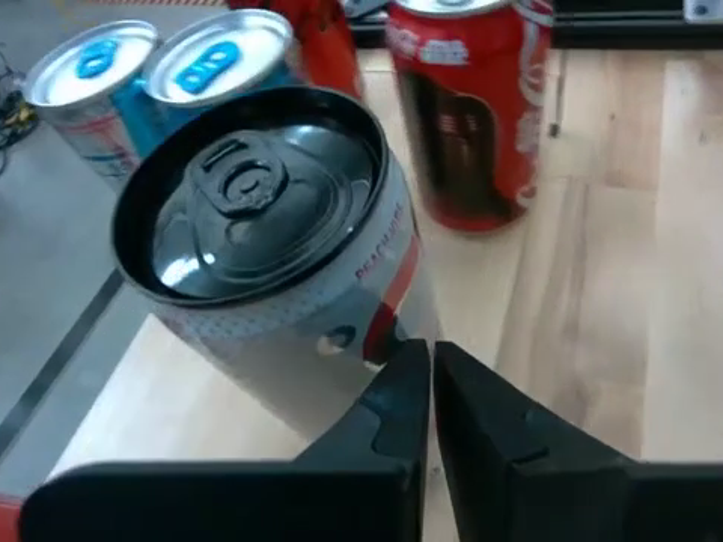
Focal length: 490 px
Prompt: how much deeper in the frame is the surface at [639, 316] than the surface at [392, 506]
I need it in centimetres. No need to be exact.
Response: 23 cm

